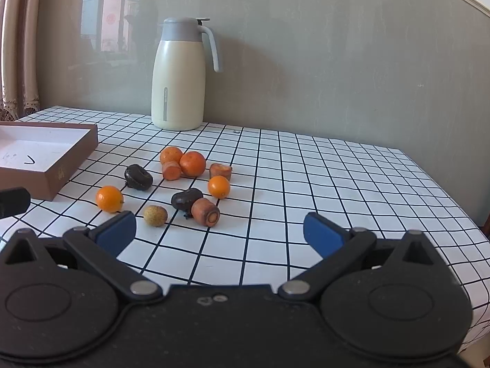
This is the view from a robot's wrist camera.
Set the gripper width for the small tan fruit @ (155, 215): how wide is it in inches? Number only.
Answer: 1.2
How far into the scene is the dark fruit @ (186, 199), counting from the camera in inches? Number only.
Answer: 12.4
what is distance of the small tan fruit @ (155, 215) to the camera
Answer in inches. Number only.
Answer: 11.4
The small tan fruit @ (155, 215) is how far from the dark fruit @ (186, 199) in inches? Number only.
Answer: 1.8
